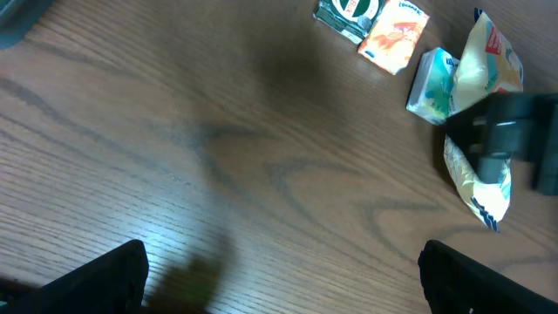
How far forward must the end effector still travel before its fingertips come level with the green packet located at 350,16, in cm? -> The fingertips would come level with the green packet located at 350,16 after a forward move of 25.4 cm.
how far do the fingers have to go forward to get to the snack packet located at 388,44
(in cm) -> In the gripper's forward direction, the gap from the tips to the snack packet located at 388,44 measures 25.3 cm.
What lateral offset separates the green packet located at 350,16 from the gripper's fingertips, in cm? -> Centering the tool tip on the green packet located at 350,16 calls for a sideways translation of 7.2 cm to the right.
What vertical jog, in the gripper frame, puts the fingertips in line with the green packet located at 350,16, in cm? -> The up/down move of the end effector in its own frame that lines it up with the green packet located at 350,16 is 7.6 cm up.
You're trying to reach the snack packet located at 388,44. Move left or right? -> In the photo, the snack packet located at 388,44 is found to the right of the gripper.
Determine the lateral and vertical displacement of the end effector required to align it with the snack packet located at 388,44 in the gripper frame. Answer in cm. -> To center the snack packet located at 388,44 on the tool axis, the gripper moves 11.5 cm to the right and 4.8 cm up.
